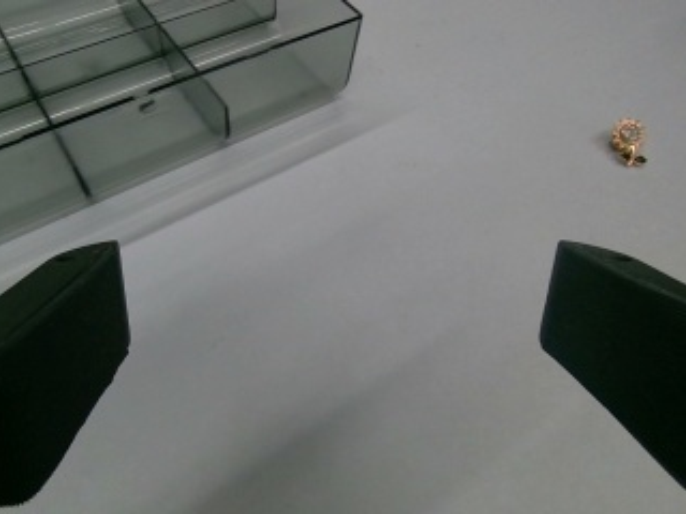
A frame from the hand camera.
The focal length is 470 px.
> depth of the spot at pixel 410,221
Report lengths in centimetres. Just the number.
18.8
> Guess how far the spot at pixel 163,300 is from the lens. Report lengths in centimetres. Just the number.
15.8
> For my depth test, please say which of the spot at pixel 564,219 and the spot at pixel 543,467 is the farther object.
spot at pixel 564,219
